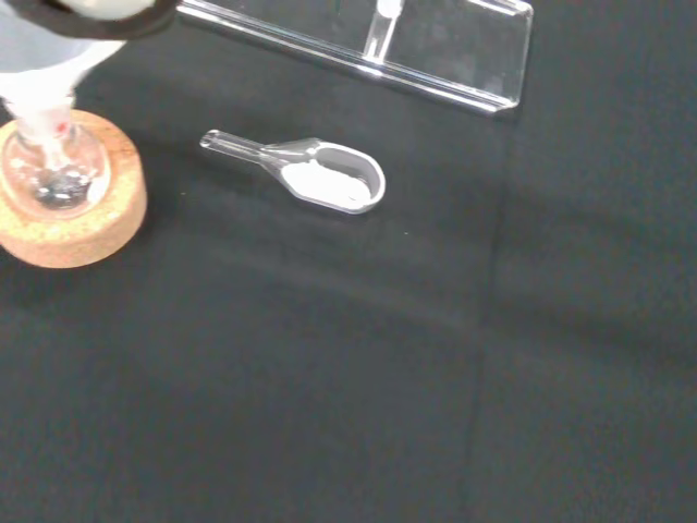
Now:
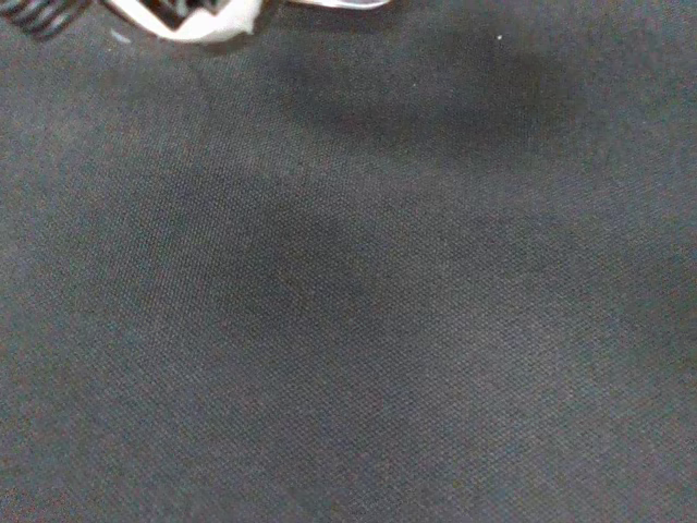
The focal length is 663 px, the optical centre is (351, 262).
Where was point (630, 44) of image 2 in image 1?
[456, 241]
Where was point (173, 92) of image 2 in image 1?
[263, 242]
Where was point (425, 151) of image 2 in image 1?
[364, 282]
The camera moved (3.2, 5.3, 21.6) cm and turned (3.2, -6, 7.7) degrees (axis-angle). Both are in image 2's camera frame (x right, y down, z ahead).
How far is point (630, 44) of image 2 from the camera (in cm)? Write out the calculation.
Same point in image 1: (456, 241)
Lens distortion: small
With the camera's turn undone = (456, 241) rotated by (-3.2, 6, -7.7) degrees = (527, 259)
Disparity in y = 259 - 44 = 215 px
Pixels from centre = 259 - 262 = -3 px
Depth = (focal length * move down - pixels from centre * move ahead) / disparity = (663 * 5.3 - (-3) * 21.6) / 215 = (3513.9 - (-64.8)) / 215 = 3578.7 / 215 = 16.6 cm
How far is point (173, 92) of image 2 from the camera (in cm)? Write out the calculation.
Same point in image 1: (263, 242)
Lens distortion: small
With the camera's turn undone = (263, 242) rotated by (-3.2, 6, -7.7) degrees = (333, 286)
Disparity in y = 286 - 92 = 194 px
Pixels from centre = 286 - 262 = 24 px
Depth = (focal length * move down - pixels from centre * move ahead) / disparity = (663 * 5.3 - 24 * 21.6) / 194 = (3513.9 - 518.4) / 194 = 2995.5 / 194 = 15.4 cm
